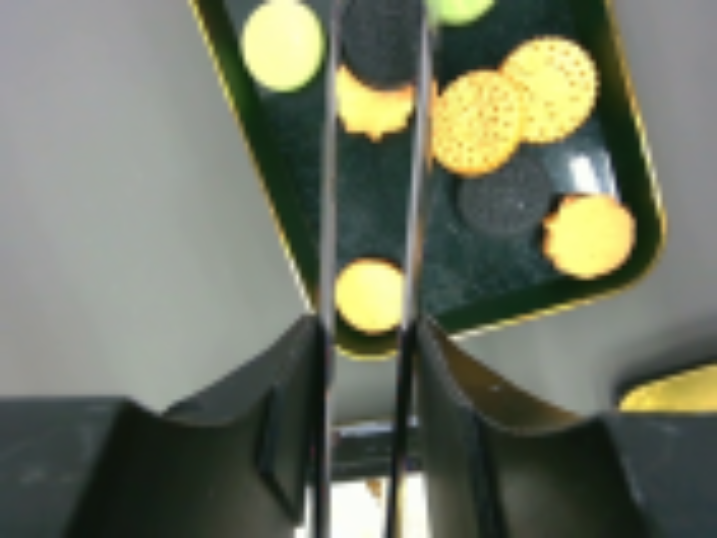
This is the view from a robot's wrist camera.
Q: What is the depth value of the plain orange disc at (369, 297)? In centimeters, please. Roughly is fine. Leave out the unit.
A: 25
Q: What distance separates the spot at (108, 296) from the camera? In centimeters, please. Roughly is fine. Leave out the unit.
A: 29
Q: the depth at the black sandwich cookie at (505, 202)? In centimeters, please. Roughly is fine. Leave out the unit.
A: 22
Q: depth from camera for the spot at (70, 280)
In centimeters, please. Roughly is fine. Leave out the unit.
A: 29
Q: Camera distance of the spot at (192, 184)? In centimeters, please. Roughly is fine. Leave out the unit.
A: 26
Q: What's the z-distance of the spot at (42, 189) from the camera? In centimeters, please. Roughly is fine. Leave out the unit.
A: 28
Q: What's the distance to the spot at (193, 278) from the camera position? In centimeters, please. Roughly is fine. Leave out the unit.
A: 28
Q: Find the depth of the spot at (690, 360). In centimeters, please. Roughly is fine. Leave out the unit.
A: 24
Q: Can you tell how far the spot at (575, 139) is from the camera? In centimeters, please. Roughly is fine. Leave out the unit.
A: 22
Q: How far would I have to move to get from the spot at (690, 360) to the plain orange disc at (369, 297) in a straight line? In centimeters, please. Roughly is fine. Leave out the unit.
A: 18
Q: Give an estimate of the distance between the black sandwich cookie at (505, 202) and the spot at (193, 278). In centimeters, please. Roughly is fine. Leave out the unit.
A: 19
